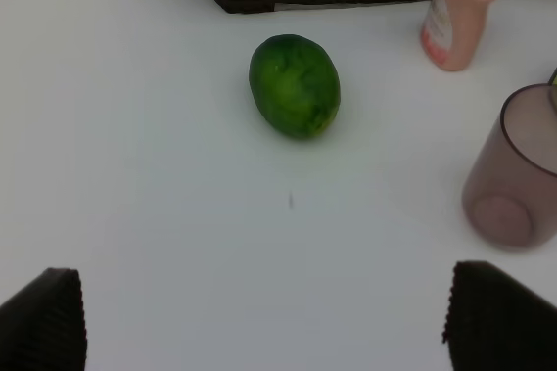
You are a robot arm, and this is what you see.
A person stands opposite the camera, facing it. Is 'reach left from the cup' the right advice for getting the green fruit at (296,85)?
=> no
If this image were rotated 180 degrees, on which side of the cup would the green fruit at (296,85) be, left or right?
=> right
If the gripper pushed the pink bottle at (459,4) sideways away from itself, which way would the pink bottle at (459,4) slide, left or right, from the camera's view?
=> right
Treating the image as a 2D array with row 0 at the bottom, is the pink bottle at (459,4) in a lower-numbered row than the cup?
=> no
